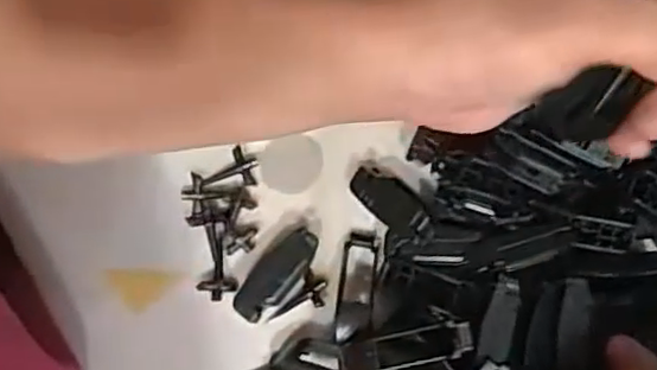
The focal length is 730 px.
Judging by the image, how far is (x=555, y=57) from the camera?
0.215 metres

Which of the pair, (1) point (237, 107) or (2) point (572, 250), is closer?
(1) point (237, 107)

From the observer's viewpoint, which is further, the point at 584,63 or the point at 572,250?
the point at 572,250

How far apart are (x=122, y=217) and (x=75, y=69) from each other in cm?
10.6

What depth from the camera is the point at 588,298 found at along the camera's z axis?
315 mm

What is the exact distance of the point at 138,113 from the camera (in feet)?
0.893

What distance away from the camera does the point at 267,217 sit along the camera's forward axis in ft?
1.208

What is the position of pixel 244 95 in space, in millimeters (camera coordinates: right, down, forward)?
(-29, -32, 262)

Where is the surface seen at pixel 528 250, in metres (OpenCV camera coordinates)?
(0.092, 0.030, 0.326)

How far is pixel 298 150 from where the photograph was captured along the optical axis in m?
0.379

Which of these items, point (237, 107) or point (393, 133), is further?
point (393, 133)

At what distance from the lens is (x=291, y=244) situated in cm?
34.7

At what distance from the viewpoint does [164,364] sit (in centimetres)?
34.6

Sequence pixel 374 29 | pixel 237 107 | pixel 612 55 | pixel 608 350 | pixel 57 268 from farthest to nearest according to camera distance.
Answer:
pixel 57 268 → pixel 608 350 → pixel 237 107 → pixel 374 29 → pixel 612 55

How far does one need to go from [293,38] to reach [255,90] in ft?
0.079

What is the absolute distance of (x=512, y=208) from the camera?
0.329 metres

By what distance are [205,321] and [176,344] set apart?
0.053 feet

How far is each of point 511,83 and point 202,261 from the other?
19.1 cm

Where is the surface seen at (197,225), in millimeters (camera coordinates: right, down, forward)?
(-62, 19, 361)

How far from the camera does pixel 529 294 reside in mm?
321

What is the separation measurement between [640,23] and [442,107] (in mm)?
69

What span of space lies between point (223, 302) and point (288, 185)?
0.065 metres

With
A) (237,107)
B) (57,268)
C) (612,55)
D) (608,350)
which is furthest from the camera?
(57,268)
